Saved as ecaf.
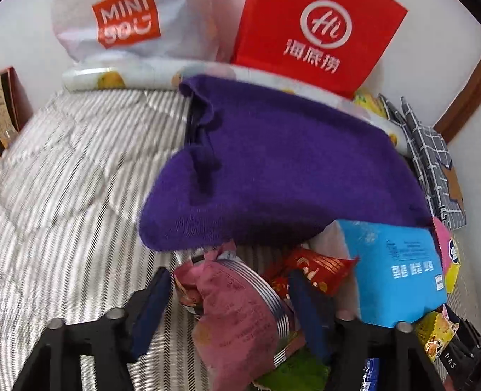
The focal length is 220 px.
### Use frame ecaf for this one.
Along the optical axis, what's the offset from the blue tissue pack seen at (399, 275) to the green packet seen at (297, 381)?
Approx. -3.8 centimetres.

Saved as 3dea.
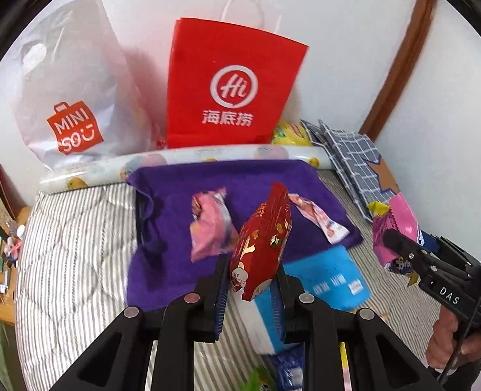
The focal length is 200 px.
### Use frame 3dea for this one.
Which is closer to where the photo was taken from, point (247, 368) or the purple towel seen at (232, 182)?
Point (247, 368).

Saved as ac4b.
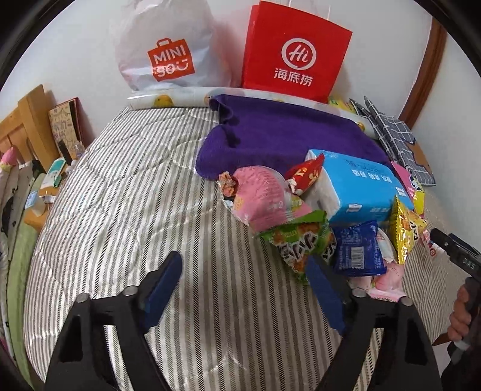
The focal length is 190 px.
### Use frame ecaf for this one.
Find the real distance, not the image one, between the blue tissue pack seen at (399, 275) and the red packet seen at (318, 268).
Approx. 7.0 centimetres.

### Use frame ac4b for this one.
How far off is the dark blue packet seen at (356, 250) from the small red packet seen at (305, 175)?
Approx. 8.7 centimetres.

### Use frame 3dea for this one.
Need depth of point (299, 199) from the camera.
Approx. 35.0 centimetres.

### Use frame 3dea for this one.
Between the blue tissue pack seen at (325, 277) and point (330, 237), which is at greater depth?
Point (330, 237).

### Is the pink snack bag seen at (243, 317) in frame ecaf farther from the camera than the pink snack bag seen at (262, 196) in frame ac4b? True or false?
False.

